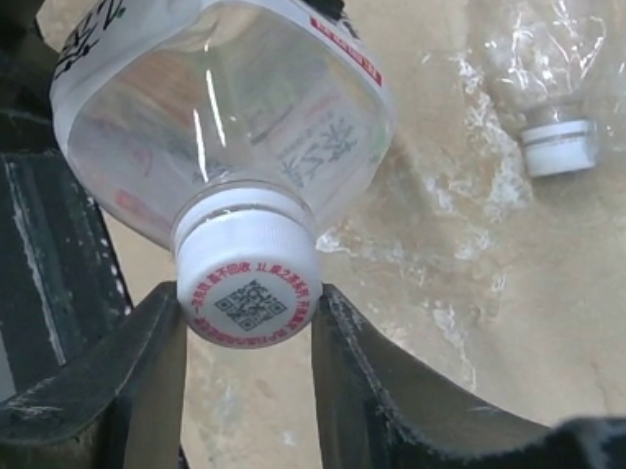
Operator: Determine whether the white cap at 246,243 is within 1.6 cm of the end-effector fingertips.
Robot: Nope
